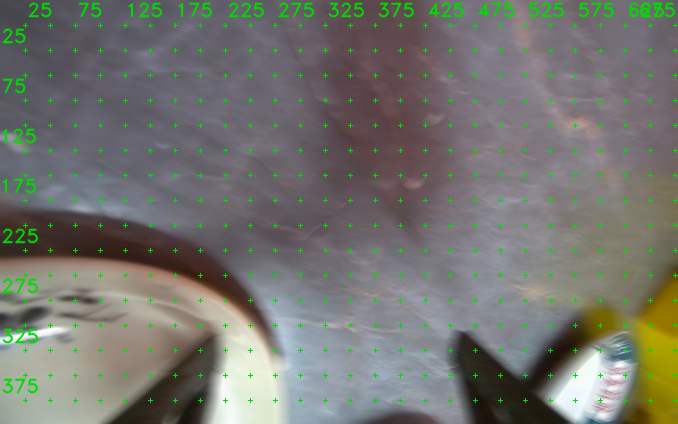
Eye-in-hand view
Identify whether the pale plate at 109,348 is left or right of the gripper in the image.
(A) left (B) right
(A)

